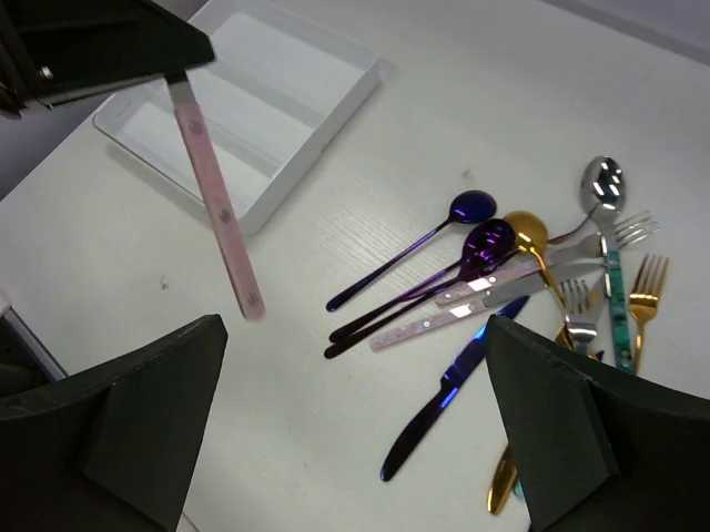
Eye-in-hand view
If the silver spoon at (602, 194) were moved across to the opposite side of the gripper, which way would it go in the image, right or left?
Left.
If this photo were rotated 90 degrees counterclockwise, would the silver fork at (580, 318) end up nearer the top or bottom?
Top.
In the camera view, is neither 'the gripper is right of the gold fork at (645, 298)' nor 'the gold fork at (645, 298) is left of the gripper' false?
No.
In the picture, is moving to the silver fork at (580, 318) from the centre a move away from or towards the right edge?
Towards.
